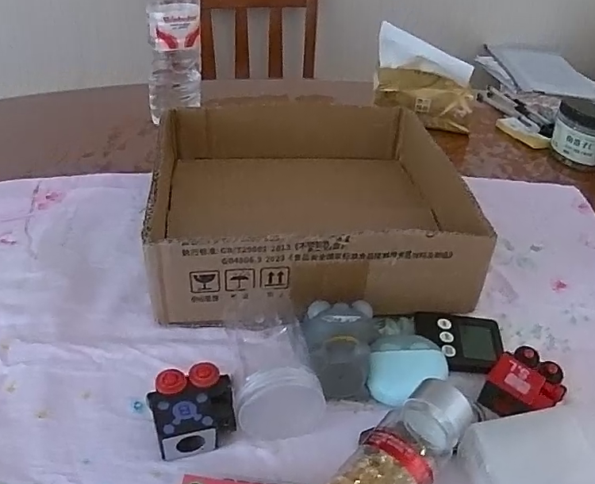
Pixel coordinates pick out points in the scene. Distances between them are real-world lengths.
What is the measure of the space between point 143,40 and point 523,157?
3.401ft

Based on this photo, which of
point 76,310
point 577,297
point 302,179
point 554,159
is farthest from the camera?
point 554,159

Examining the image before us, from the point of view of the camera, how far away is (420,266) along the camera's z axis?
420 millimetres

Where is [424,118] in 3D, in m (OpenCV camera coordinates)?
(0.167, -0.163, 0.749)

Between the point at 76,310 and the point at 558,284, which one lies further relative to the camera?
the point at 558,284

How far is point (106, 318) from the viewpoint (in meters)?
0.424

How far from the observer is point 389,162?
2.096 ft

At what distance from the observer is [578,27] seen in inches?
60.29

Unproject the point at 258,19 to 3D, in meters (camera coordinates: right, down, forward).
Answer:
(-0.079, -0.552, 1.388)

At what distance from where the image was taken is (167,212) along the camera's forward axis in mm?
519

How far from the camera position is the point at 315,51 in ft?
4.914

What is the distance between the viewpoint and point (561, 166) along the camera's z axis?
2.360ft

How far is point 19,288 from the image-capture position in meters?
0.443

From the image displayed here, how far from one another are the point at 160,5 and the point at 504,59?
108.0cm

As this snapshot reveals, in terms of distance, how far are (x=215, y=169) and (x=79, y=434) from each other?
12.90 inches

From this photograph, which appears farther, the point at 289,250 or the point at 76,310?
the point at 76,310

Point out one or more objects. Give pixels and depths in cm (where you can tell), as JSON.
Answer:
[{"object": "open cardboard box", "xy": [320, 278], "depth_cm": 41.4}, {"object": "water bottle", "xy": [175, 40]}]

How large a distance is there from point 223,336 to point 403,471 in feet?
0.594
